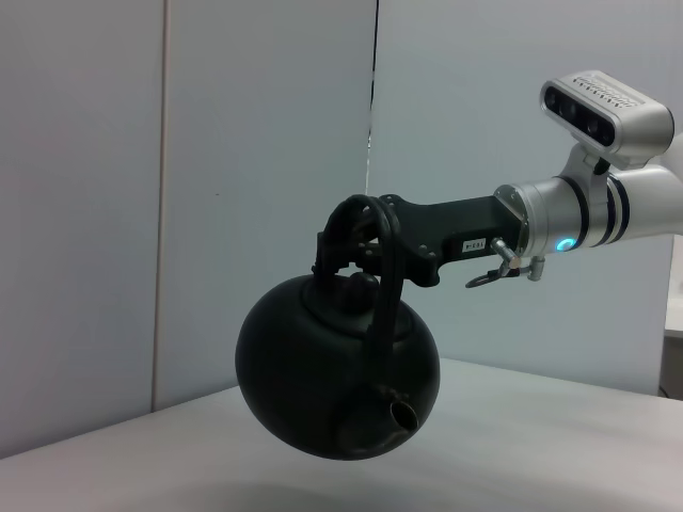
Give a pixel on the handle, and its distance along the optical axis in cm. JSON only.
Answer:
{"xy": [391, 267], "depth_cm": 35.9}

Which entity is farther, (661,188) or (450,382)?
(450,382)

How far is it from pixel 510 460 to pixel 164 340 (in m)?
0.34

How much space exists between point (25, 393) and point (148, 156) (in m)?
0.23

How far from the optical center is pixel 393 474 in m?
0.50

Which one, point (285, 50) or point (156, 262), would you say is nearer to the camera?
point (156, 262)

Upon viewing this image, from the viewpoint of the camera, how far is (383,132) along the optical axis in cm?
95.1

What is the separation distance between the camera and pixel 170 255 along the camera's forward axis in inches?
24.75

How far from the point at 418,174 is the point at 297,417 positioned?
617 millimetres

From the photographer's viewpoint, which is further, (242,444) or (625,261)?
(625,261)

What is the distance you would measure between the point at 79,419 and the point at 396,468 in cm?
27.1

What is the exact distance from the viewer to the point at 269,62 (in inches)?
28.95

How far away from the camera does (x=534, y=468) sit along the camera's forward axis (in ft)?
1.73

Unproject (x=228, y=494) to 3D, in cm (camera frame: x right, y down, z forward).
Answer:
(-7.3, 16.4, 45.4)

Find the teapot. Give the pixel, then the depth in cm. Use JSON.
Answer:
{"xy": [327, 374], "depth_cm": 35.9}

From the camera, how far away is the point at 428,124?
91.7 centimetres

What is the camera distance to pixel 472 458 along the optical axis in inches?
21.35

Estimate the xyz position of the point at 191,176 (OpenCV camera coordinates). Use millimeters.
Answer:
(-141, -81, 645)

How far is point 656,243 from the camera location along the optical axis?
0.79 metres
